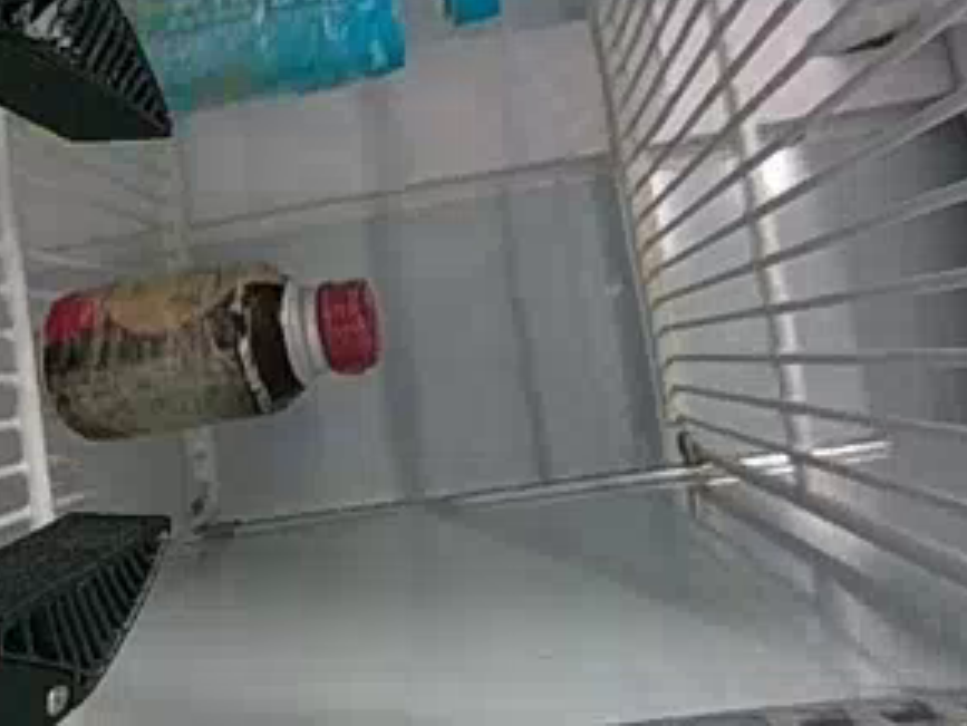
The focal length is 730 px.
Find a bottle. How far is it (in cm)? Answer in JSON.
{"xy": [185, 349], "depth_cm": 27.3}
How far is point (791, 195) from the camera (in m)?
0.22
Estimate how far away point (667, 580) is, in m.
0.23
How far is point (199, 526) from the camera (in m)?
0.42
